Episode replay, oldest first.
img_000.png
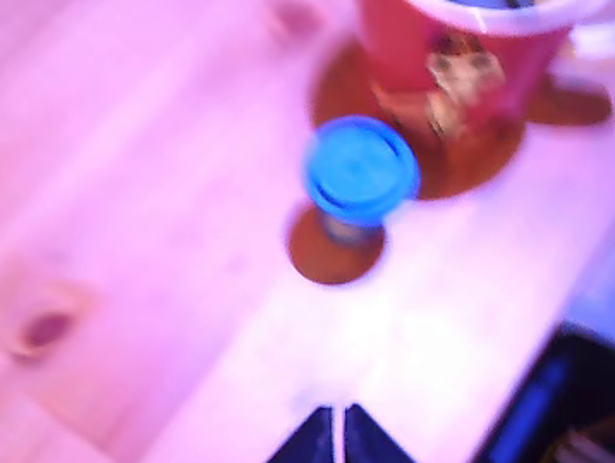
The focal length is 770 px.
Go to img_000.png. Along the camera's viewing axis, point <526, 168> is 28.8 cm out.
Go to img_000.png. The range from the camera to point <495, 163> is 28.9 cm.
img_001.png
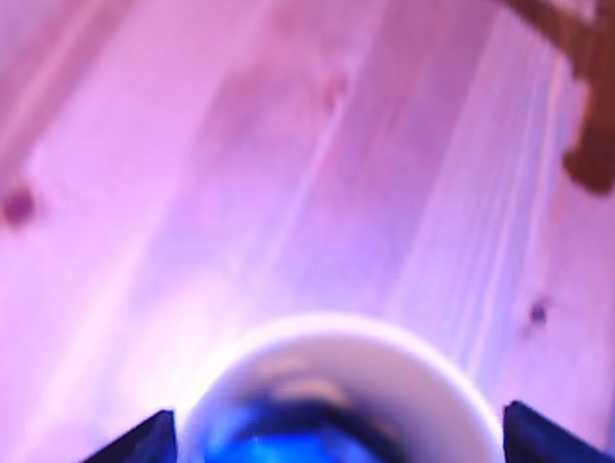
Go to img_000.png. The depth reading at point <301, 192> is 28.6 cm.
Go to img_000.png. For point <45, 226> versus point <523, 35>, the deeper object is point <45, 226>.
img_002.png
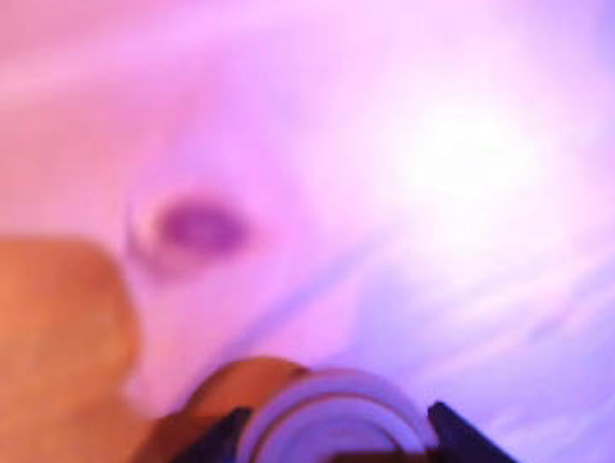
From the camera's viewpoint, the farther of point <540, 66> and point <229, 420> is point <540, 66>.
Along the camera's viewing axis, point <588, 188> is 15.1 cm out.
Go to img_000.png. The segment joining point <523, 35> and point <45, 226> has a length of 17.6 cm.
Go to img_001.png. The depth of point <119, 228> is 27.7 cm.
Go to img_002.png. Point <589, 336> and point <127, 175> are 9.4 cm apart.
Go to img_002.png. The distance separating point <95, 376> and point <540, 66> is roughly 10.3 cm.
